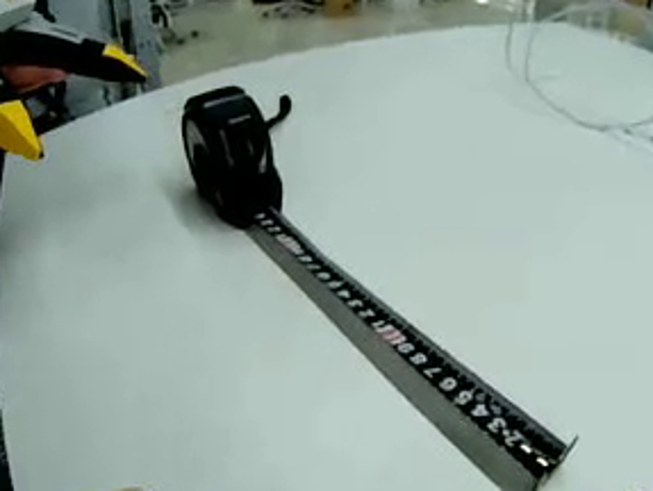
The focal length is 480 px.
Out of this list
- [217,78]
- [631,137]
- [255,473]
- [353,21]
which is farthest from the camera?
[353,21]

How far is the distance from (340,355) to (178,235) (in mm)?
154

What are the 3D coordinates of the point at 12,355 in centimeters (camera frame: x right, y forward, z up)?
(-19.7, 24.8, -6.5)

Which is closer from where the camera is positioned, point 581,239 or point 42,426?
point 42,426

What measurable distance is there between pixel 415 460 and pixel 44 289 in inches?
10.50

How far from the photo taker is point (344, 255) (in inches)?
11.71

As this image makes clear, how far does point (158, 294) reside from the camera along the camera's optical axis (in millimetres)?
278

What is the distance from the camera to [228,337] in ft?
0.817

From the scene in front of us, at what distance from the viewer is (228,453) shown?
19.4cm

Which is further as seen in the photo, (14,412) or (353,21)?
(353,21)

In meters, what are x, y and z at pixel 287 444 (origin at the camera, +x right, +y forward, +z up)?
(-0.019, 0.198, -0.086)

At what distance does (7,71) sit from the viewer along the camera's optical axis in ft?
1.042

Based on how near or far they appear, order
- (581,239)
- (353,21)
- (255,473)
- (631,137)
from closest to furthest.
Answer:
(255,473) < (581,239) < (631,137) < (353,21)

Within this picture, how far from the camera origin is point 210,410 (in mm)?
213

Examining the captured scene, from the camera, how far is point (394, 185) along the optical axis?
1.186 ft

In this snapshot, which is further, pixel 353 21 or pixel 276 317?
pixel 353 21

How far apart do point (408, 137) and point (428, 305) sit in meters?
0.213

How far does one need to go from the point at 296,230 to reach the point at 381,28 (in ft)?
11.567

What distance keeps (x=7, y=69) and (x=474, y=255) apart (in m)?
0.391

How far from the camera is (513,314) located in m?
0.250

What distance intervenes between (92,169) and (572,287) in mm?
433

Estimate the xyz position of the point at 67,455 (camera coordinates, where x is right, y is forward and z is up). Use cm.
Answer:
(-12.7, 19.1, -9.7)

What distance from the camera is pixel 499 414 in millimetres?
188
